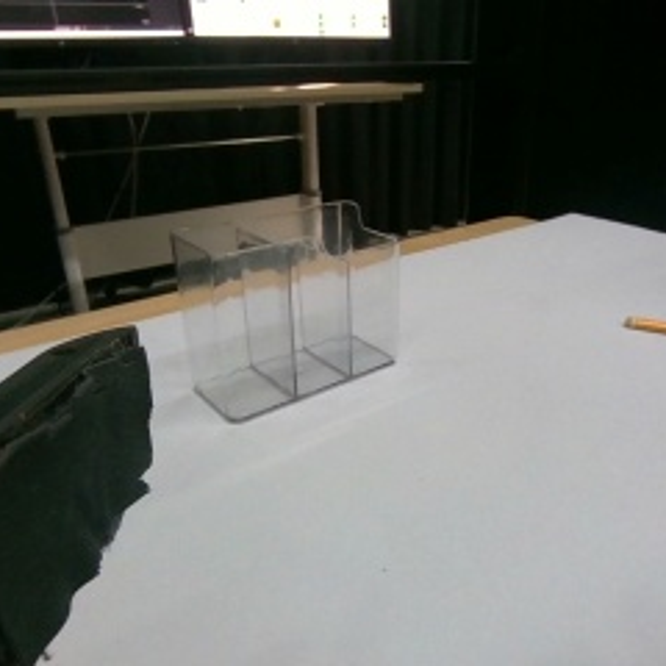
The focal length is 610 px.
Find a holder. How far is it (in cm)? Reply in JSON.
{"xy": [287, 278], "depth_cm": 33.4}
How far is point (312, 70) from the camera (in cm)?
124.4
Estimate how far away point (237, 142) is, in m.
2.056
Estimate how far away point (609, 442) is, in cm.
33.2
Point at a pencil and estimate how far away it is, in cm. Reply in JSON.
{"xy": [647, 326], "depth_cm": 46.5}
